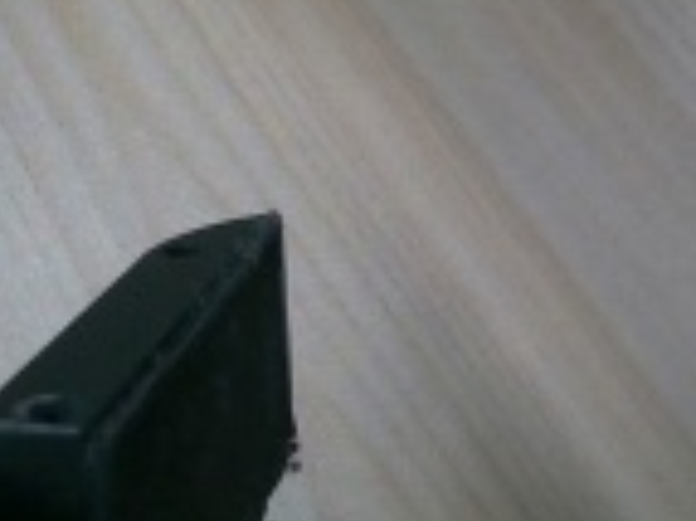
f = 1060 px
farther one between pixel [177, 343] and pixel [114, 241]:
pixel [114, 241]
camera-to-pixel [114, 70] distance (centimetres):
16.7
distance camera to pixel [124, 94] (centimetres):
16.6
pixel [644, 109] camera depth (centimetres):
15.0
